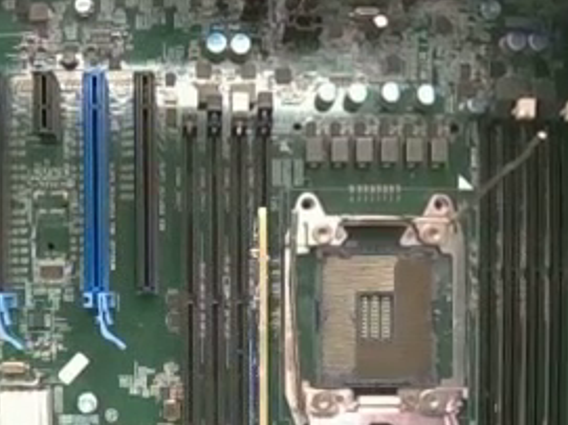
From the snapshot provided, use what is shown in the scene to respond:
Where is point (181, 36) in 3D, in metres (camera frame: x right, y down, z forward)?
(-0.043, -0.072, 0.356)

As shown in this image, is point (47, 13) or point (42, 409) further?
point (47, 13)

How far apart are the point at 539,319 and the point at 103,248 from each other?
185 mm

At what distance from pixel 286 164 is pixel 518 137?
0.324 ft

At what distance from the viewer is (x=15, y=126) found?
1.129 ft

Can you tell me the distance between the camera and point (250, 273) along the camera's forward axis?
344 mm

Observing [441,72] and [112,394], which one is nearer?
[112,394]

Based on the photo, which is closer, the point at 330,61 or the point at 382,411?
the point at 382,411

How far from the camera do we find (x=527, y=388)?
0.350 m

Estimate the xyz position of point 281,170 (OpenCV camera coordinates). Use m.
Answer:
(-0.001, -0.017, 0.353)

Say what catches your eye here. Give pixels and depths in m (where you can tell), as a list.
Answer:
- CPU socket [380,317]: 0.348 m
- green motherboard [185,204]: 0.346 m
- gpu [263,373]

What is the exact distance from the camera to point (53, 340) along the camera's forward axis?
1.100ft

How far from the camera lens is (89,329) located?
0.337 m

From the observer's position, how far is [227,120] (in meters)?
0.348

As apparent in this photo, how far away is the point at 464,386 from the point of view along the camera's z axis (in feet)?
1.141

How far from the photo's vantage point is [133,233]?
13.50 inches

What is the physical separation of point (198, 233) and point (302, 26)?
95 millimetres

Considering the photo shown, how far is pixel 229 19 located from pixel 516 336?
17.9cm
